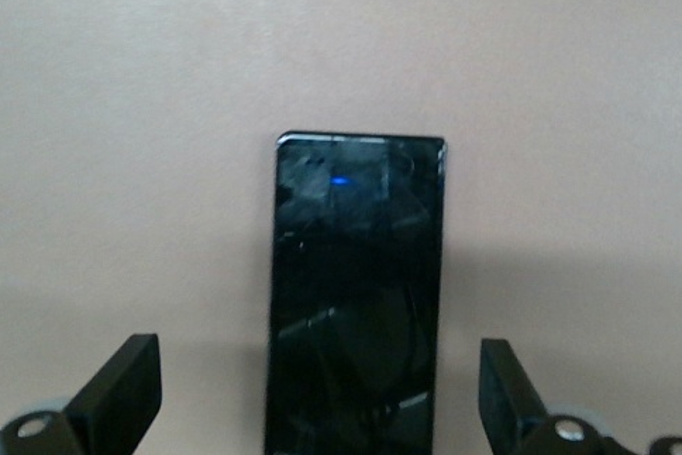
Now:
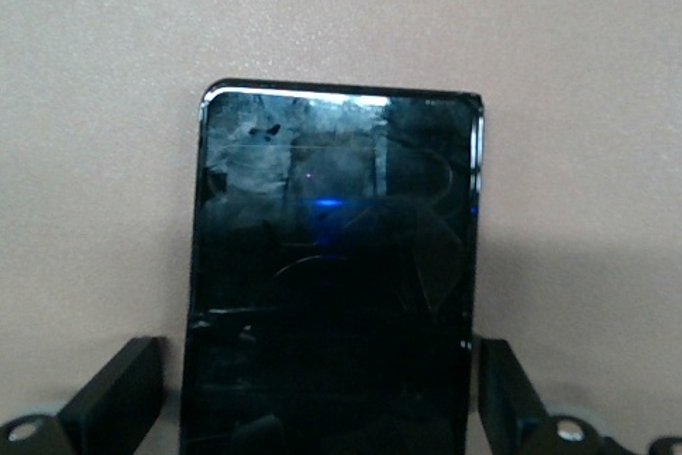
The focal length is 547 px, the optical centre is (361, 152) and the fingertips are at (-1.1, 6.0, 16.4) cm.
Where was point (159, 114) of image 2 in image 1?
[248, 150]
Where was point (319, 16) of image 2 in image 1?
[344, 87]
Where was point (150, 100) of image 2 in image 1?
[241, 142]
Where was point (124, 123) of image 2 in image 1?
[224, 157]
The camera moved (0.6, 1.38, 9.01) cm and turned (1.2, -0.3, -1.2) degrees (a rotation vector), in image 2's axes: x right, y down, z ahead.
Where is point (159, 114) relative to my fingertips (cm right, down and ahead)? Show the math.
In image 1: (248, 150)
Lens distortion: small
Corrected for the turn = (248, 150) rotated by (-1.2, 0.3, 1.2) degrees = (251, 159)
Disparity in x = 251 - 159 = 92 px
Pixels from centre = 251 - 361 = -110 px
Depth = (focal length * move right - pixels from centre * move ahead) / disparity = (547 * 0.6 - (-110) * 9.01) / 92 = (328.2 - (-991.1)) / 92 = 1319.3 / 92 = 14.3 cm
Right of the camera = (x - centre x) * depth / focal length = (159 - 361) * 14.3 / 547 = -5.3 cm
Down from the camera = (y - centre y) * depth / focal length = (114 - 152) * 14.3 / 547 = -1.0 cm
Offset = (right, down, depth) - fingertips = (-5.3, -1.0, 14.3) - (-1.1, 6.0, 16.4) = (-4.2, -7.0, -2.1) cm
If I closed now, would that point be between the fingertips? no
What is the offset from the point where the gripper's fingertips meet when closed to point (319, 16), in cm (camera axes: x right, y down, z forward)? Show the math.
In image 1: (344, 87)
Lens distortion: small
Corrected for the turn = (344, 87) rotated by (-1.2, 0.3, 1.2) degrees = (348, 98)
Disparity in y = 98 - 16 = 82 px
Pixels from centre = 98 - 152 = -54 px
Depth = (focal length * move down - pixels from centre * move ahead) / disparity = (547 * 1.38 - (-54) * 9.01) / 82 = (754.86 - (-486.54)) / 82 = 1241.4 / 82 = 15.1 cm
Right of the camera = (x - centre x) * depth / focal length = (319 - 361) * 15.1 / 547 = -1.2 cm
Down from the camera = (y - centre y) * depth / focal length = (16 - 152) * 15.1 / 547 = -3.8 cm
Offset = (right, down, depth) - fingertips = (-1.2, -3.8, 15.1) - (-1.1, 6.0, 16.4) = (-0.1, -9.8, -1.3) cm
If I closed now, would that point be between the fingertips? no
